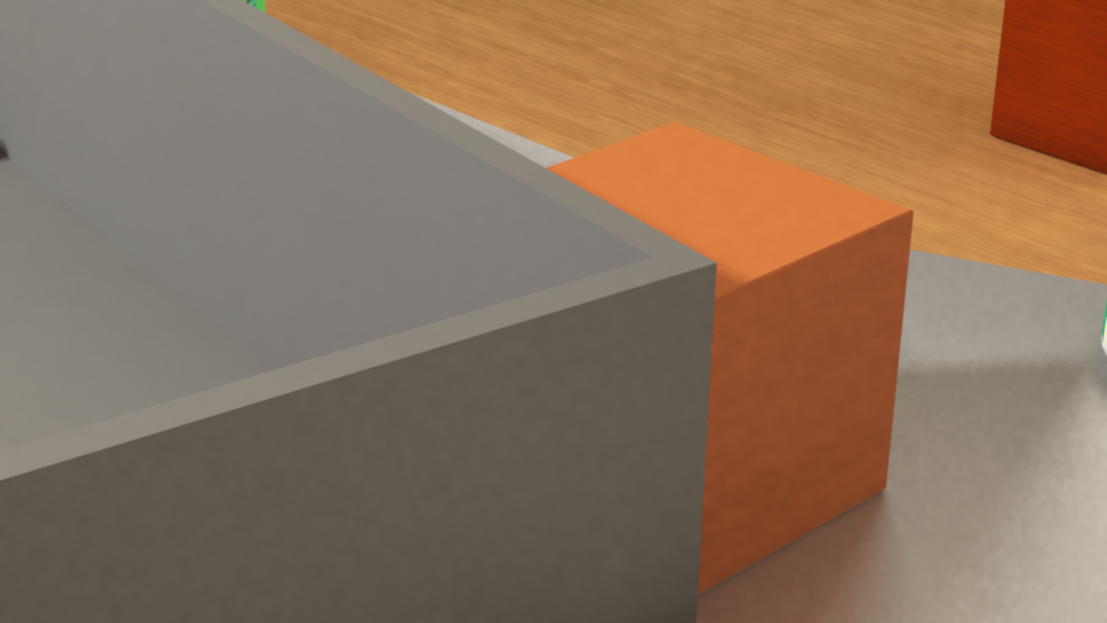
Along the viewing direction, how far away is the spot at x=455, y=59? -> 2.431 m
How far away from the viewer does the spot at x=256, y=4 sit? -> 0.613 m
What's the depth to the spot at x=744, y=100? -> 2.334 m
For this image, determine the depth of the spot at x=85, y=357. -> 0.455 m
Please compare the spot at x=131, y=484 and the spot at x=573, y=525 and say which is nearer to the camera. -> the spot at x=131, y=484
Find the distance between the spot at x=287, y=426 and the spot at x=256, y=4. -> 0.337 m
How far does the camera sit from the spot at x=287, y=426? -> 0.295 m
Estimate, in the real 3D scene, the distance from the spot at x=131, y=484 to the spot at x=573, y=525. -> 0.078 m
